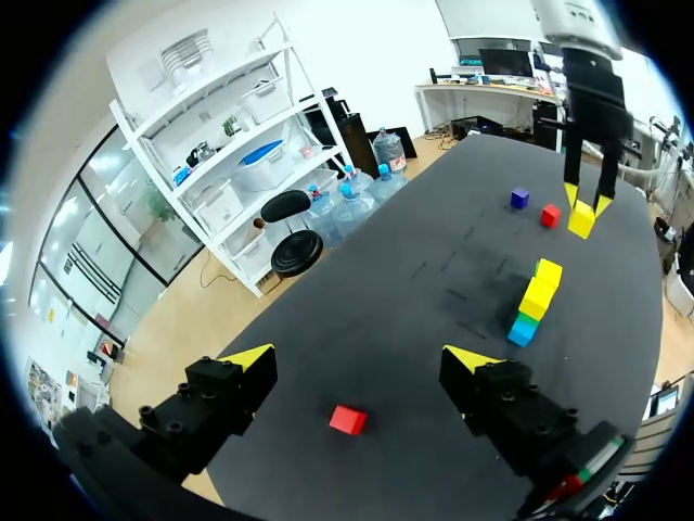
<question>Depth reading at the spot at pixel (373,117)?
A: 4.0 metres
B: 2.1 metres</question>
<answer>B</answer>
<question>Depth-wise, the spot at pixel (512,111) or the spot at pixel (537,203): which comes first?
A: the spot at pixel (512,111)
B: the spot at pixel (537,203)</question>
<answer>B</answer>
<question>The spot at pixel (310,335) closer than 0.7 metres to the lens?
A: Yes
B: No</question>
<answer>A</answer>
<question>Depth-wise, which is further back, the spot at pixel (414,83) or the spot at pixel (433,111)?
A: the spot at pixel (433,111)
B: the spot at pixel (414,83)</question>
<answer>A</answer>
<question>Give me the range from the camera to the spot at pixel (189,313).
A: 1.0 metres
B: 0.6 metres
C: 0.3 metres
D: 1.9 metres</question>
<answer>D</answer>
<question>How much is the distance from the spot at pixel (310,335) to the spot at pixel (537,203)?
A: 0.2 metres
B: 0.5 metres</question>
<answer>B</answer>
